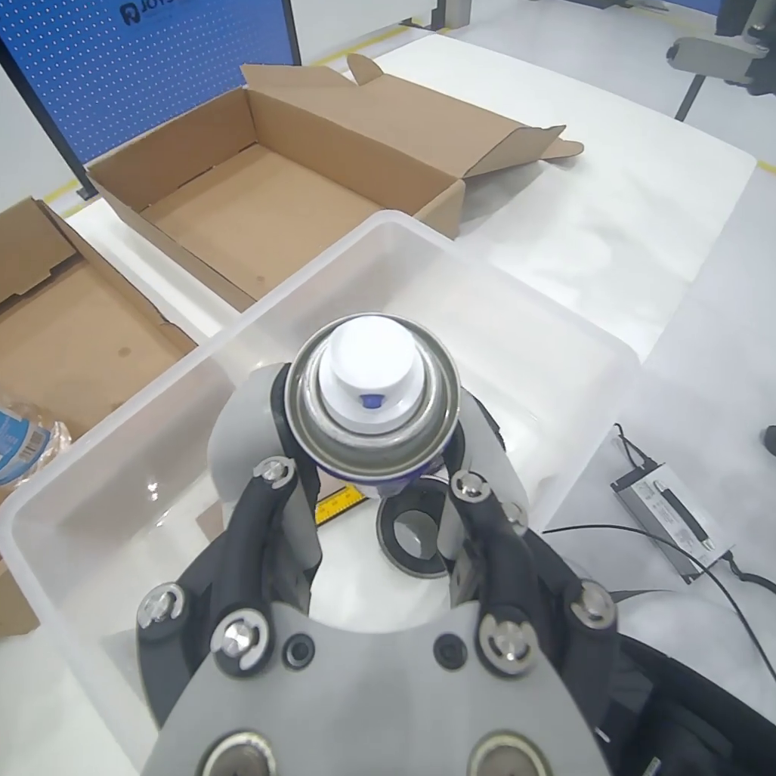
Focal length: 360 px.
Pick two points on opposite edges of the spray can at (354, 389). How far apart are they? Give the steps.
True span ~ 5.0 cm
Edges: (295, 359), (450, 438)
Span in pixels = sqrt((450 - 295)**2 + (438 - 359)**2) = 174 px
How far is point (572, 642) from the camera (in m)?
0.065
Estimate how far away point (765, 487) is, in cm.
95.3
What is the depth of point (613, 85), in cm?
209.4
